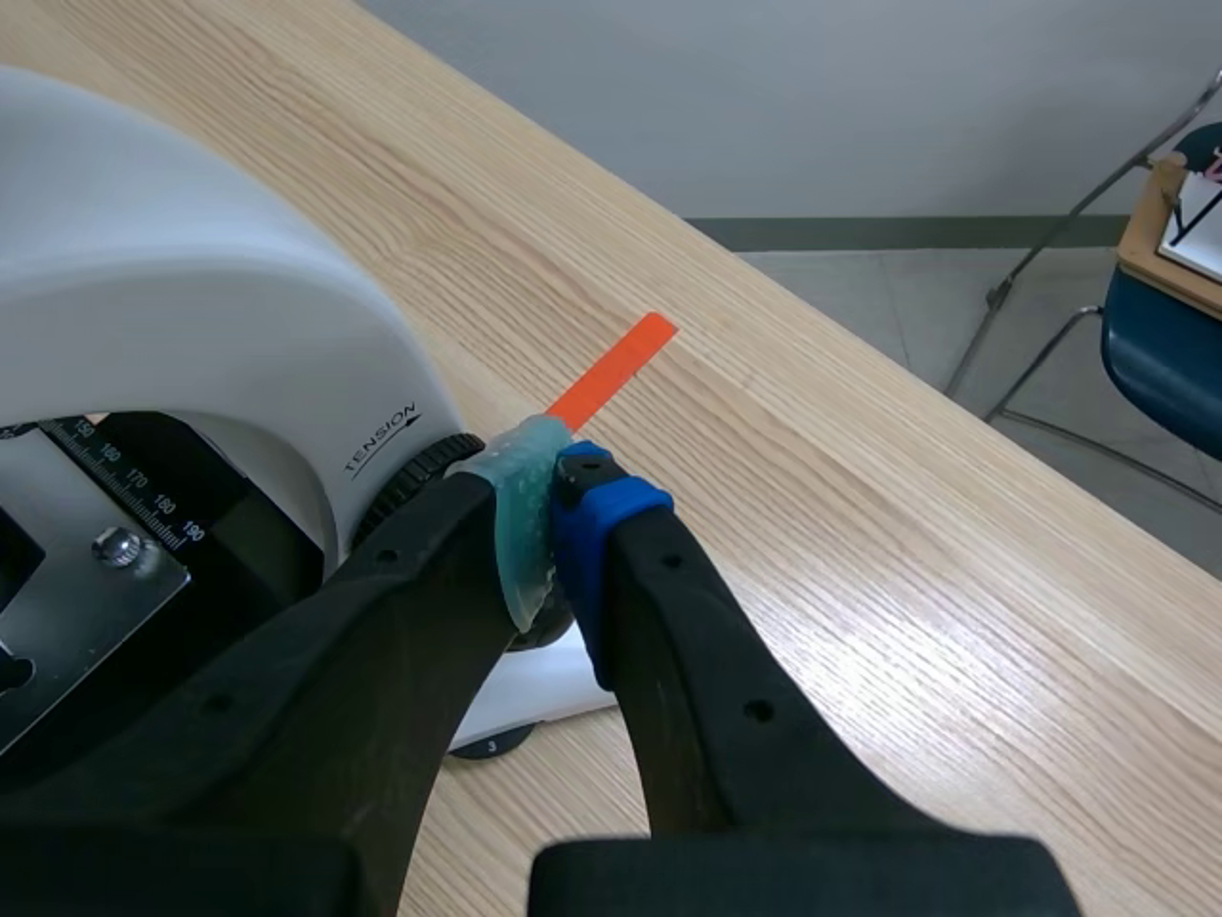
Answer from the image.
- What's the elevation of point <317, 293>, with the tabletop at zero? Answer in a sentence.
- It's 22.3 centimeters up.
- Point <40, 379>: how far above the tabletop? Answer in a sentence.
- It's 24.8 centimeters up.
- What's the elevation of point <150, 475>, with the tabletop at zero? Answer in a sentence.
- It's 18.1 centimeters up.
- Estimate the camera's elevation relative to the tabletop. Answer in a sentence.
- The camera is at 35.0 centimeters.
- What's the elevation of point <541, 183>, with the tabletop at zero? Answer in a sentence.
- Its height is 0.0 centimeters.
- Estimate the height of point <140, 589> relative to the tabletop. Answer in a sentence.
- Its height is 18.8 centimeters.
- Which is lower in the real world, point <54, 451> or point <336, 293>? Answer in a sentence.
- It's point <54, 451>.
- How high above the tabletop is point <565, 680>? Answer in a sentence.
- Its height is 5.0 centimeters.
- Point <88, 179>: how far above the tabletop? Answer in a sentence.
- It's 25.6 centimeters up.
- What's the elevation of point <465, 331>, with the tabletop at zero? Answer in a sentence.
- Its height is 0.0 centimeters.
